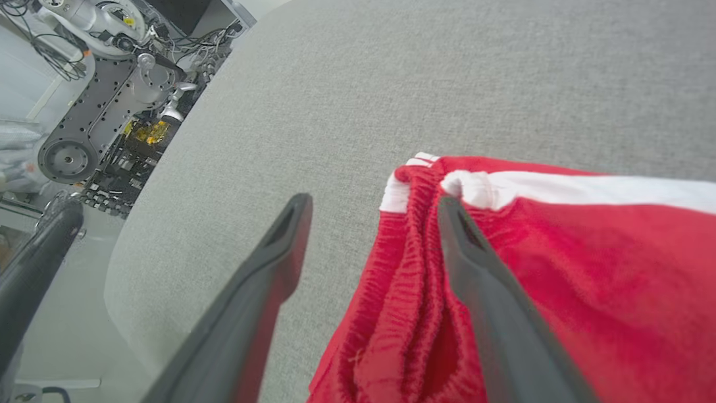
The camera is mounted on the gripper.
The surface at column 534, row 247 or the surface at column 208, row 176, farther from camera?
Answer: The surface at column 208, row 176.
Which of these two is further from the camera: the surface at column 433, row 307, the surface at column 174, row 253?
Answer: The surface at column 174, row 253.
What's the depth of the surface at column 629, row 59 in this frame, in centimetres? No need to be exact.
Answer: Approx. 16 centimeters.
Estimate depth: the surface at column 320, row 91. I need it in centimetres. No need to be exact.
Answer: Approx. 29 centimeters.
